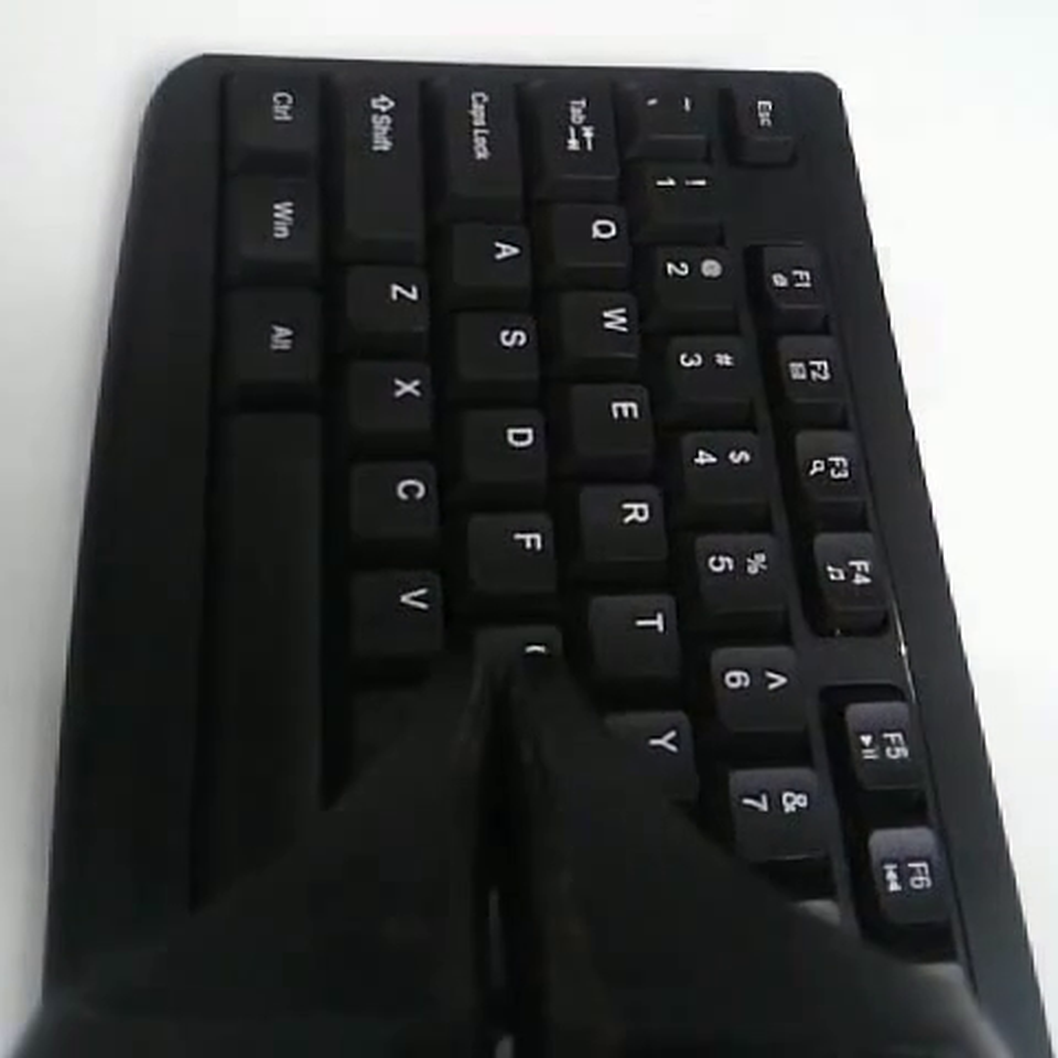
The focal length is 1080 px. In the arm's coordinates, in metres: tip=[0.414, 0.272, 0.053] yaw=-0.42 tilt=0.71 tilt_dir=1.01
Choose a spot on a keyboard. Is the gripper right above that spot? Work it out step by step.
Keyboard: pixel (501, 362)
Going straight down, the gripper lands at: (437, 815)
Error right in the picture ≈ 0.008 m
Error up in the picture ≈ 0.075 m
Picture right, in the arm's axes = (cos(yaw), sin(yaw)) = (cos(-0.42), sin(-0.42)) = (0.913, -0.408)
Picture up, in the arm's axes = (-sin(yaw), cos(yaw)) = (0.408, 0.913)
Move = error right * picture right + error up * picture up = 0.008 * (0.913, -0.408) + 0.075 * (0.408, 0.913) = (0.038, 0.065) m
Goal = tip + move = (0.414, 0.272) + (0.038, 0.065) = (0.452, 0.337) m
Length of the move = sqrt(0.038^2 + 0.065^2) = 0.075 m
Lined up (within 0.02 m)? 0.075 >= 0.02, so no
